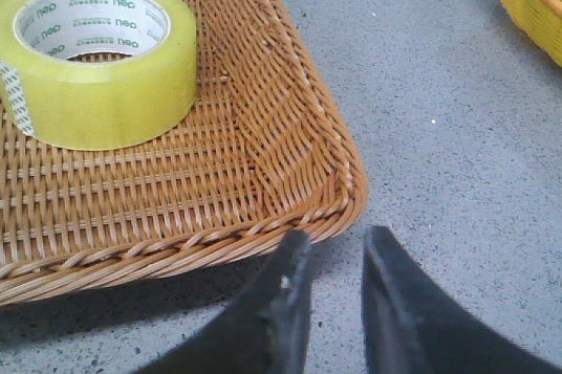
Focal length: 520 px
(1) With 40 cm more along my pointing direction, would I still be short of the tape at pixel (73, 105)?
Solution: Nope.
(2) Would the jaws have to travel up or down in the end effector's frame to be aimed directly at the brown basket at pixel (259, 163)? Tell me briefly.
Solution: Go down.
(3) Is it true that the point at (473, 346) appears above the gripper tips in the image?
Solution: Nope.
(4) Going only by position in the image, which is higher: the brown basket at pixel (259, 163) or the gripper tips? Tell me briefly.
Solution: The brown basket at pixel (259, 163) is higher in the image.
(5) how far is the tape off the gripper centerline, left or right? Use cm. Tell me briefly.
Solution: Estimate: 13.1 cm to the left.
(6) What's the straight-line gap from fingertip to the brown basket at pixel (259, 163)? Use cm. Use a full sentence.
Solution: The fingertips are 18.6 cm from the brown basket at pixel (259, 163).
